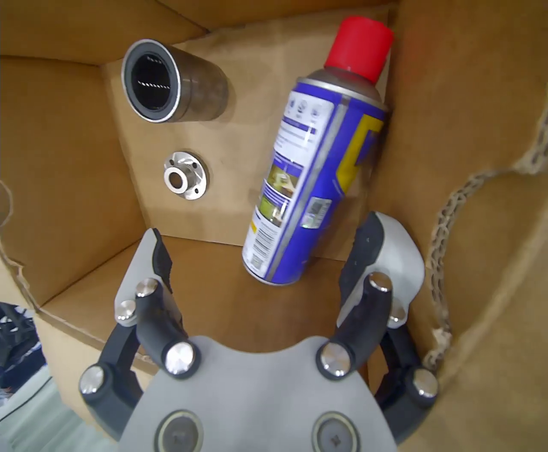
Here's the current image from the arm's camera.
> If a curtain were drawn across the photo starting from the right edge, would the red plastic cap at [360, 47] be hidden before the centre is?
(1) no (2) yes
(2)
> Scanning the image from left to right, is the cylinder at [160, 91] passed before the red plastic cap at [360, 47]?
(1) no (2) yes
(2)
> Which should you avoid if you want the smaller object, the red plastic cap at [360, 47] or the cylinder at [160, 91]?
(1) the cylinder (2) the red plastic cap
(1)
